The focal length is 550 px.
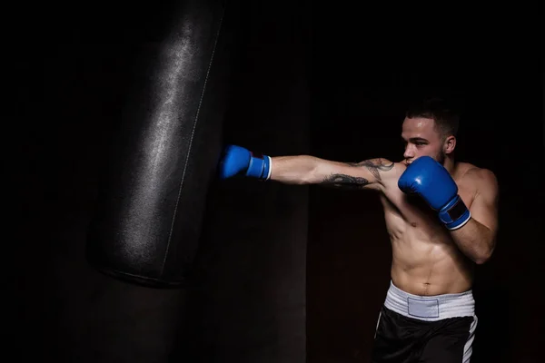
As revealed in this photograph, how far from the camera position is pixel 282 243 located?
3.91m

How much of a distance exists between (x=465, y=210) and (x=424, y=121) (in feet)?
1.68

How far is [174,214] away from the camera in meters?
2.00

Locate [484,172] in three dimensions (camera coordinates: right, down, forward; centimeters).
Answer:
(108, -4, 279)

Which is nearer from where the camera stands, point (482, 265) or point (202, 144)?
point (202, 144)

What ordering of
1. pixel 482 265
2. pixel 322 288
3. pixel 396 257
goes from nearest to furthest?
pixel 396 257 < pixel 482 265 < pixel 322 288

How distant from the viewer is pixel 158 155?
2002 millimetres

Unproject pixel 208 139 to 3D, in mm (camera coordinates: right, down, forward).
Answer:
(-240, -158, 2053)

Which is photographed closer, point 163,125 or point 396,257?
point 163,125

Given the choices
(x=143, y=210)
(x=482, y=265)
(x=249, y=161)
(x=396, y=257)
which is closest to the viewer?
(x=143, y=210)

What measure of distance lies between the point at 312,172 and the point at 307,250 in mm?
1564

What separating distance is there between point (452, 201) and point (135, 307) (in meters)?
1.90

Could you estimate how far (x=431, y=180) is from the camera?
2.32 metres

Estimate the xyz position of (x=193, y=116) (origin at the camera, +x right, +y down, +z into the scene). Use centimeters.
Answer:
(-29, -24, 201)

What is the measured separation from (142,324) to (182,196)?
4.97 ft

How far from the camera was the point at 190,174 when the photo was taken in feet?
6.63

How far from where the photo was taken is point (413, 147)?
265 centimetres

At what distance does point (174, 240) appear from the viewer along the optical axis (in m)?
2.01

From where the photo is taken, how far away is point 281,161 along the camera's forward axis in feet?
8.18

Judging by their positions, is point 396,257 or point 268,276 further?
point 268,276

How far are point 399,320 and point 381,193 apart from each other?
25.4 inches

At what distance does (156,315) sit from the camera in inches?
130

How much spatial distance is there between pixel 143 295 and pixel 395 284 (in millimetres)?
1469
